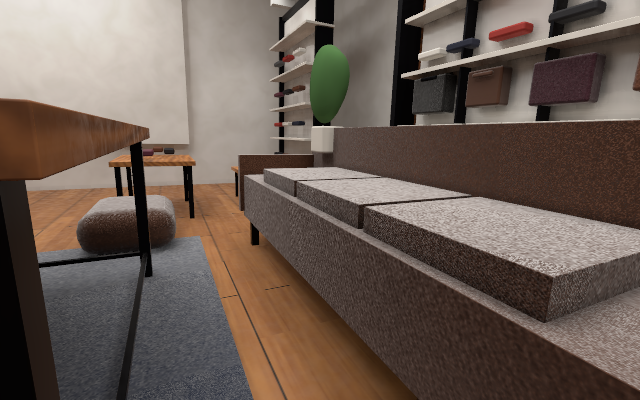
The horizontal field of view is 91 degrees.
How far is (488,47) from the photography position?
1991mm

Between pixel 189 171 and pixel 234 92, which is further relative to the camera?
pixel 234 92

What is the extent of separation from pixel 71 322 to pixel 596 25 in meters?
2.653

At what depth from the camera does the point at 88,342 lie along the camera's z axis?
1135 mm

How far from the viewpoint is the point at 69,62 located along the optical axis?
379.4cm

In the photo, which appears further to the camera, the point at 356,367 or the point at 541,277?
the point at 356,367

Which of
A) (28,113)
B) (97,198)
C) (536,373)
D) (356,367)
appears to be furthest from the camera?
(97,198)

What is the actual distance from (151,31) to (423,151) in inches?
167.45

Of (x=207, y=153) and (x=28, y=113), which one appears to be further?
(x=207, y=153)

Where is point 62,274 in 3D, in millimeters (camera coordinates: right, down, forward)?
(-1356, 392, 1661)

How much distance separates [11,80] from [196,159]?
2.150 metres

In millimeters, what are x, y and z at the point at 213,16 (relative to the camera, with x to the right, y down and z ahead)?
(-1501, -2586, 4447)

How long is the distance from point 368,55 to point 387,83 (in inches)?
23.14

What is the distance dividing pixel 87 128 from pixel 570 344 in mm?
675

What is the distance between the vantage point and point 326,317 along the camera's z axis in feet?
4.446

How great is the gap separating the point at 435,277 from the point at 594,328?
0.253 meters

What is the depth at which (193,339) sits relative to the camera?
1.166 meters

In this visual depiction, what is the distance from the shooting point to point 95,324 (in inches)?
48.86

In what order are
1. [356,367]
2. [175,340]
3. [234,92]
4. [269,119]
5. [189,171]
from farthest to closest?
[269,119] > [234,92] > [189,171] > [175,340] > [356,367]

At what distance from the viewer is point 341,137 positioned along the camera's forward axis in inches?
80.10

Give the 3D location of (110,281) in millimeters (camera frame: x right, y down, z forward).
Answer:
(-1061, 413, 1598)

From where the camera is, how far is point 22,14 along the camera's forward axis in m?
3.541

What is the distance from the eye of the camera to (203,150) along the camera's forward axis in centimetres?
472.4
